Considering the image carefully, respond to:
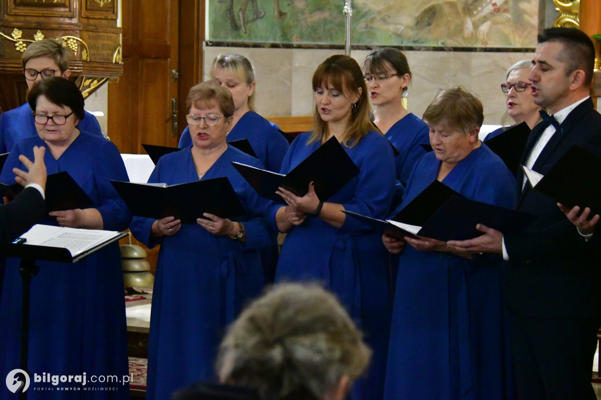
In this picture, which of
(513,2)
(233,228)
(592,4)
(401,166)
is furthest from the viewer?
(513,2)

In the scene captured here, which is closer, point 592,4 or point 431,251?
point 431,251

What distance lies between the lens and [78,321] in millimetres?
6867

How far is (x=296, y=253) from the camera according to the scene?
261 inches

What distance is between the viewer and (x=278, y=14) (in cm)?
1793

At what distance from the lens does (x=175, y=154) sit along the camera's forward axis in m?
6.98

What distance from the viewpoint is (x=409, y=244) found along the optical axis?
634 centimetres

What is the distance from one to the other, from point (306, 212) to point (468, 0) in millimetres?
12344

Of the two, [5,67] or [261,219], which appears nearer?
[261,219]

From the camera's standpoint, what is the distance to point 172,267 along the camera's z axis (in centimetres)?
670

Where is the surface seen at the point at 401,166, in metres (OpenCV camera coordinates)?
(0.53, -0.18, 7.99)

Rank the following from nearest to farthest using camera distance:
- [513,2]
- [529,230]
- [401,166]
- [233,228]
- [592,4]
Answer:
[529,230]
[233,228]
[401,166]
[592,4]
[513,2]

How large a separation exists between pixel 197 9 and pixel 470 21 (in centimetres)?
342

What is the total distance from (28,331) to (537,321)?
2.28m

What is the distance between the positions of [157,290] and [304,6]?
11560 mm

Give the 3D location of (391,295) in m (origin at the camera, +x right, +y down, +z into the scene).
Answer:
(0.43, 0.44, 7.11)

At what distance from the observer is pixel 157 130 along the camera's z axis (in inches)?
667

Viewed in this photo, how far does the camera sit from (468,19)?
1832 cm

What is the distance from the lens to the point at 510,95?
8.10m

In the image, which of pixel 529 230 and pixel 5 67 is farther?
pixel 5 67

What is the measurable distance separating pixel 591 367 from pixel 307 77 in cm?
1263

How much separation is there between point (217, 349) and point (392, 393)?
81 cm

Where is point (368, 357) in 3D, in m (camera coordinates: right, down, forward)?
(0.12, 0.28, 2.67)
